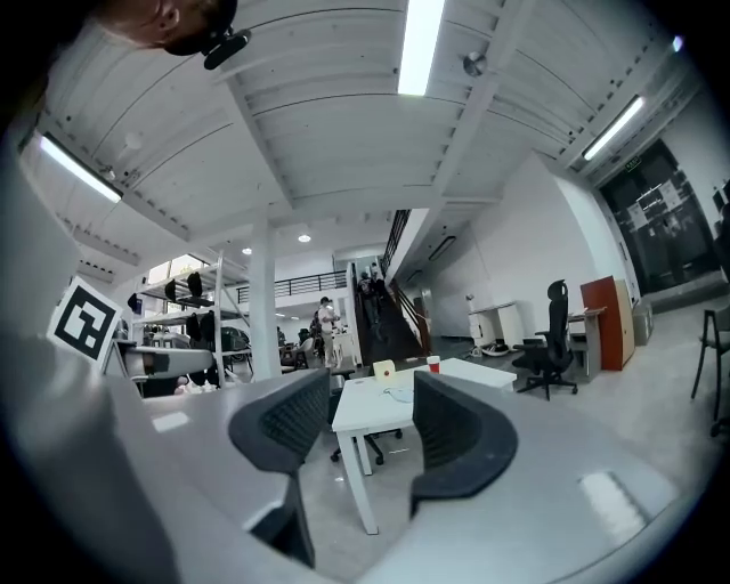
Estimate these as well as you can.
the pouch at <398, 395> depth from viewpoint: 68.1 centimetres
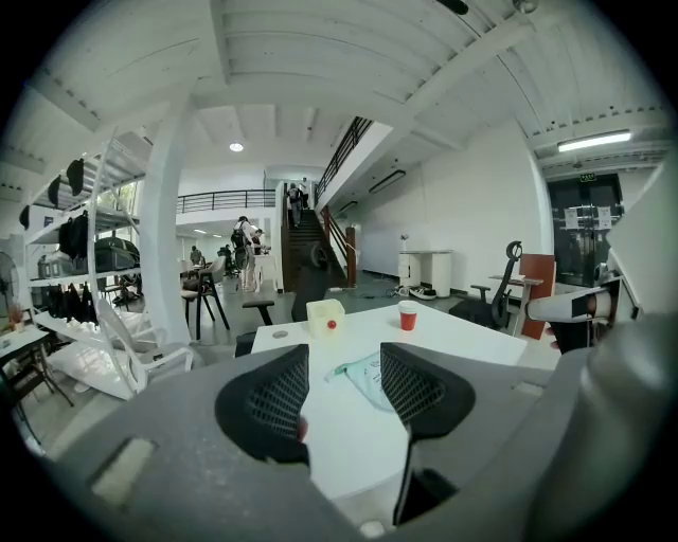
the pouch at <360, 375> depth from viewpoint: 31.9 centimetres
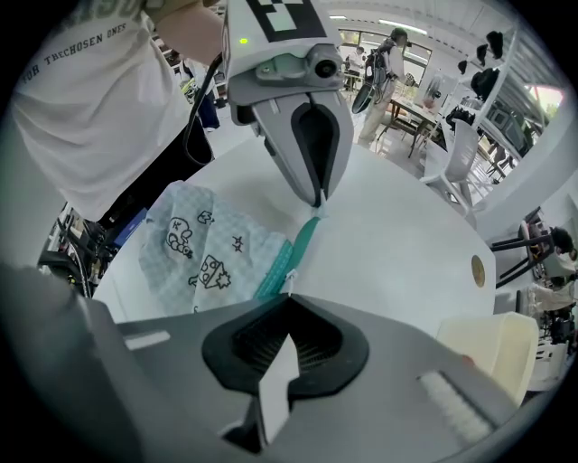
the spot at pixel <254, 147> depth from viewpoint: 22.7 centimetres
